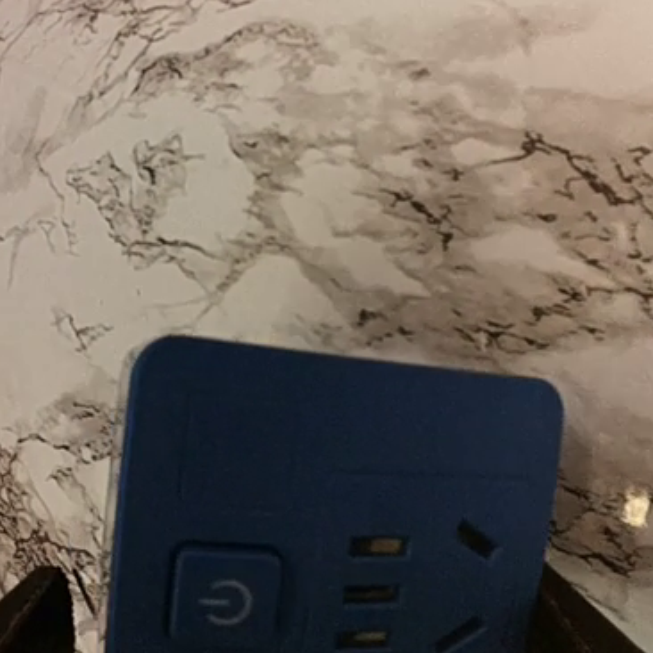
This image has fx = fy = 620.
Lateral offset, tool tip to the blue adapter plug? -> right 0.7 cm
End effector frame, image vertical: up or down toward the blue adapter plug? -> up
